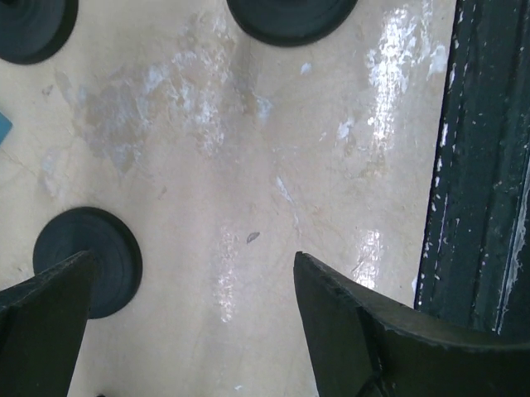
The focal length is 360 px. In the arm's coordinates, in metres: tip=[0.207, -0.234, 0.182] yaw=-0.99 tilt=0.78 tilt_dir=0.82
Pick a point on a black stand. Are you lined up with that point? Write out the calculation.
Black stand: pixel (21, 28)
Going straight down, the gripper lands at: (245, 211)
Offset right in the picture ≈ -0.204 m
Offset up in the picture ≈ 0.163 m
Picture right, in the arm's axes = (cos(yaw), sin(yaw)) = (cos(-0.99), sin(-0.99)) = (0.549, -0.836)
Picture up, in the arm's axes = (-sin(yaw), cos(yaw)) = (0.836, 0.549)
Move = offset right × picture right + offset up × picture up = -0.204 × (0.549, -0.836) + 0.163 × (0.836, 0.549) = (0.024, 0.260) m
Goal = tip + move = (0.207, -0.234) + (0.024, 0.260) = (0.231, 0.026) m
Distance to move = √(0.024² + 0.260²) = 0.261 m
Lined up (within 0.02 m)? 0.261 ≥ 0.02, so no
